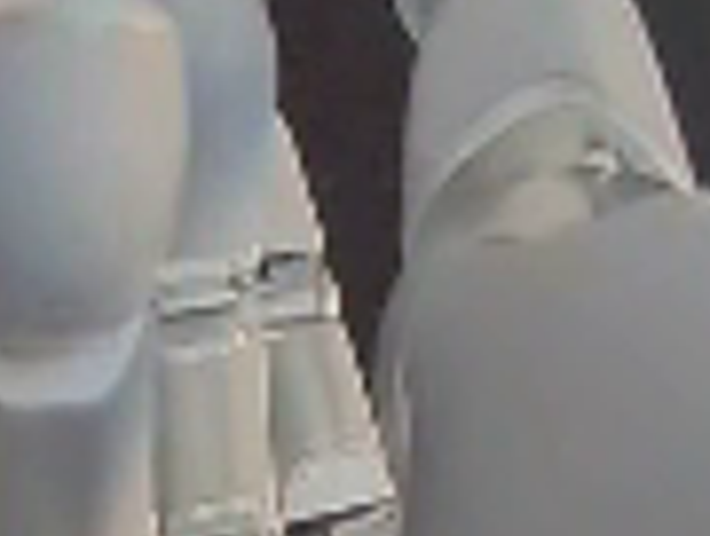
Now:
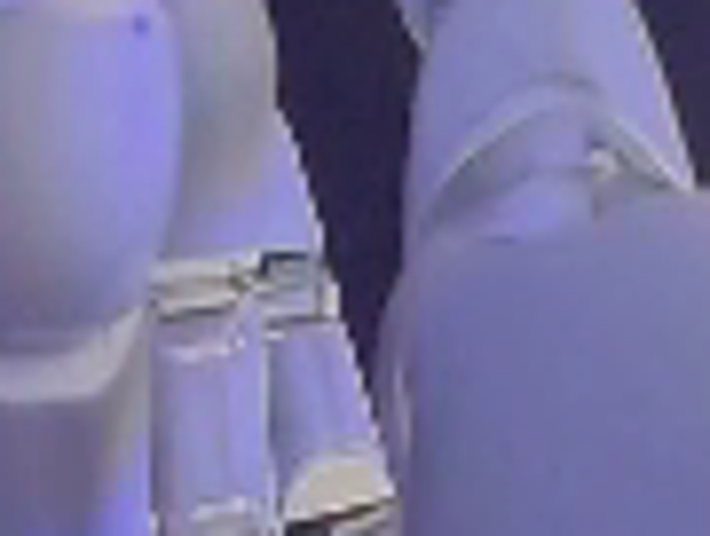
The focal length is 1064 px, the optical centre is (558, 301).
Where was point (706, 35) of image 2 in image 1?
out of view
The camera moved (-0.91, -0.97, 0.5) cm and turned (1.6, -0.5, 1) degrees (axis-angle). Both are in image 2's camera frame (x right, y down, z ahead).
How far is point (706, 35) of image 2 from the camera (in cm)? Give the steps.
Match in image 1: out of view, so can't triangulate
Depth ≈ 111.7 cm
